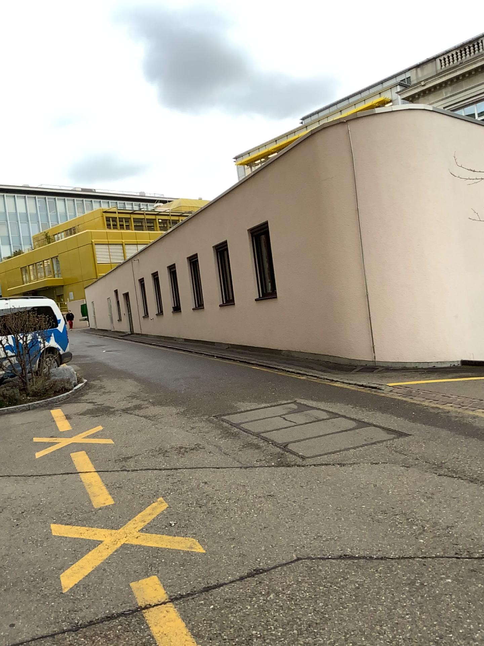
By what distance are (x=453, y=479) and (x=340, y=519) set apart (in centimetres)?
105

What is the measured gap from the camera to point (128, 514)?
12.3ft

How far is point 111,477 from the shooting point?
4.47 m

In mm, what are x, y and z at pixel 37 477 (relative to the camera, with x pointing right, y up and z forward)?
(-1761, -1395, 4645)

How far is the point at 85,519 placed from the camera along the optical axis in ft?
12.2

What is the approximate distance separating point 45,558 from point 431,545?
223 cm

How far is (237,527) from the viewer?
3.37 meters

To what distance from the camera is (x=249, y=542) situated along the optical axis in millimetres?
3152

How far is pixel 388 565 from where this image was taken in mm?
2764

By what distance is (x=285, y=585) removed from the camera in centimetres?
266

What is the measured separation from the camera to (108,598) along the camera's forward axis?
267 cm

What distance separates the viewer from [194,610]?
2506mm

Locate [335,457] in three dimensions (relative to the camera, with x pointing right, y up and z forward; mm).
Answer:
(811, -1209, 4602)

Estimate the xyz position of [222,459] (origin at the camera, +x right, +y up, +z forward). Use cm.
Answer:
(-17, -128, 478)
